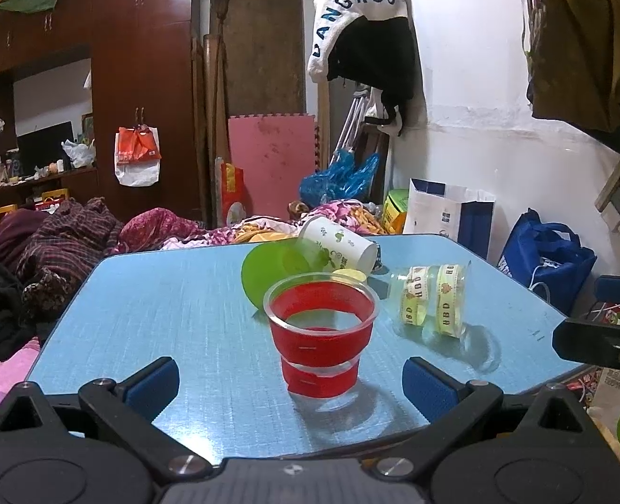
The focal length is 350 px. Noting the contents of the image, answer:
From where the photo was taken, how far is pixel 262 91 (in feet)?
9.313

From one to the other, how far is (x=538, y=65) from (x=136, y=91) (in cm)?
249.9

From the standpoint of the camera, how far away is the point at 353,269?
1.302ft

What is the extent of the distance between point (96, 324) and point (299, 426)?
0.246m

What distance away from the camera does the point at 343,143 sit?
2.117m

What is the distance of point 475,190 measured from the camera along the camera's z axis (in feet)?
3.636

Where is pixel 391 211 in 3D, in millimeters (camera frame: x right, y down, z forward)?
(328, -163, 1389)

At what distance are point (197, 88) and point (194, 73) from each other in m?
0.130

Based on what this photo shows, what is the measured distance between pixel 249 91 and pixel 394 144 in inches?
65.23

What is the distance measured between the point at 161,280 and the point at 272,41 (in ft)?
9.742

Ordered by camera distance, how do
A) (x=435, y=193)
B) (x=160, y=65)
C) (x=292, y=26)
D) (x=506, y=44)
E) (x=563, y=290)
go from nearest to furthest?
(x=563, y=290), (x=506, y=44), (x=435, y=193), (x=160, y=65), (x=292, y=26)

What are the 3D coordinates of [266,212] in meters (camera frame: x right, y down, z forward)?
(-0.380, -0.347, 3.085)

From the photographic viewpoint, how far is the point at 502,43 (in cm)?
82.8

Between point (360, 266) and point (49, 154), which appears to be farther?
point (49, 154)

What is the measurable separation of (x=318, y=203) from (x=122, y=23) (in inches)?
80.19

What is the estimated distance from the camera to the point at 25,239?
3.193 ft

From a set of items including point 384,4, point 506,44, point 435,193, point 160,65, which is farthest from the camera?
point 160,65

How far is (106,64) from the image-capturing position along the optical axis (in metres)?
2.017

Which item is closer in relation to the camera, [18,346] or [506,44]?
[18,346]

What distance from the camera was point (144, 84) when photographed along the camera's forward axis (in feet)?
7.049

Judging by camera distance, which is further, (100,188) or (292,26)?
(292,26)

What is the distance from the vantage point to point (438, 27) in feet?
3.757

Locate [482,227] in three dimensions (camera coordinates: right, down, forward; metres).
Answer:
(0.490, -0.077, 0.918)
